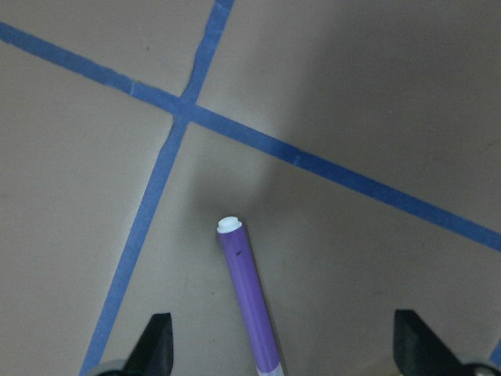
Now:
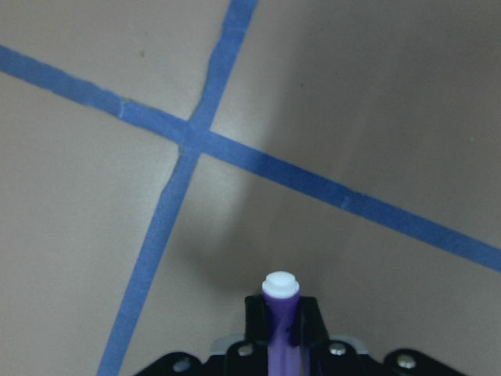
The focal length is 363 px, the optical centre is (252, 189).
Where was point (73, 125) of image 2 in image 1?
[97, 100]
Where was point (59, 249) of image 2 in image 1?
[83, 193]
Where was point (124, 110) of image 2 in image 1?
[134, 89]
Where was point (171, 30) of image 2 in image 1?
[168, 32]
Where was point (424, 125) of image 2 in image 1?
[354, 102]
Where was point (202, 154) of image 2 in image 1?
[190, 122]
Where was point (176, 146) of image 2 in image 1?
[171, 115]
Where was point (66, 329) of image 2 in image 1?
[86, 257]
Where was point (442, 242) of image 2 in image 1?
[371, 192]
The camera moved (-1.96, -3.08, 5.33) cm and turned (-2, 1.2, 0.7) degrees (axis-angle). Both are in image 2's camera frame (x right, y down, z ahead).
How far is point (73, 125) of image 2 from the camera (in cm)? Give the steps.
Same point in image 1: (97, 100)
Lens distortion: small
Corrected for the turn = (97, 100) rotated by (2, -1.2, -0.7) degrees = (85, 88)
Disparity in y = 88 - 125 = -37 px
Pixels from centre = 88 - 189 = -101 px
Depth = (focal length × move down - pixels from centre × move ahead) / disparity = (363 × (-3.08) - (-101) × 5.33) / (-37) = (-1118.04 - (-538.33)) / (-37) = -579.71 / (-37) = 15.7 cm
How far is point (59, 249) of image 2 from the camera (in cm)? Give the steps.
Same point in image 1: (83, 193)
Lens distortion: small
Corrected for the turn = (83, 193) rotated by (2, -1.2, -0.7) degrees = (74, 182)
Disparity in y = 182 - 249 = -67 px
Pixels from centre = 182 - 189 = -7 px
Depth = (focal length × move down - pixels from centre × move ahead) / disparity = (363 × (-3.08) - (-7) × 5.33) / (-67) = (-1118.04 - (-37.31)) / (-67) = -1080.73 / (-67) = 16.1 cm
